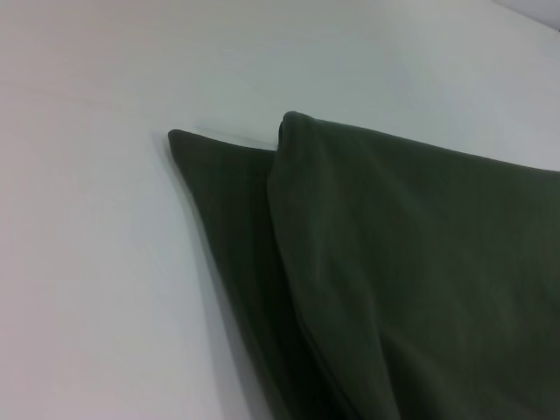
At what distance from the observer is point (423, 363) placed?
0.827 ft

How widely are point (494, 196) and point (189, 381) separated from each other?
0.303 meters

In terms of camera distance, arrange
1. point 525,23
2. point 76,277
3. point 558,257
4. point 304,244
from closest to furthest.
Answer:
point 76,277 < point 304,244 < point 558,257 < point 525,23

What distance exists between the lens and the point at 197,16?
42.0 centimetres

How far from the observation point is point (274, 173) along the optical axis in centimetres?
30.7

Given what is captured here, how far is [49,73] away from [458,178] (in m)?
0.293

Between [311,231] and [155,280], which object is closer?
[155,280]

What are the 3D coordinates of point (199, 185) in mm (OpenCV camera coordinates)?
(-39, -15, 278)

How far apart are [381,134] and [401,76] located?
133 mm

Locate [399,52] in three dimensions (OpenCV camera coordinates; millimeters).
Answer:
(130, -168, 558)

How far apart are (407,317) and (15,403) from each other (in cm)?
18.1

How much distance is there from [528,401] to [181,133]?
230 millimetres

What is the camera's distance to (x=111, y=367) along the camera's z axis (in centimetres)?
19.2

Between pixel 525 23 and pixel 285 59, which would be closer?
pixel 285 59

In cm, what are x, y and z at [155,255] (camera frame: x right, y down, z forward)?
(-5.3, 1.9, 23.6)

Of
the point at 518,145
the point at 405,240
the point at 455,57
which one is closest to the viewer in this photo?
the point at 405,240

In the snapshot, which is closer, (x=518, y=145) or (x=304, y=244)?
(x=304, y=244)

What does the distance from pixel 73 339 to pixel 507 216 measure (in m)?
0.324

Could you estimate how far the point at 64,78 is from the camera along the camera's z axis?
0.975ft

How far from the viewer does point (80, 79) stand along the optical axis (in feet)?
0.994

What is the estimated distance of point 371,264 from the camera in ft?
0.950

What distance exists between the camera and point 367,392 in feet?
0.721

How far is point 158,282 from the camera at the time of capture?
0.743 ft
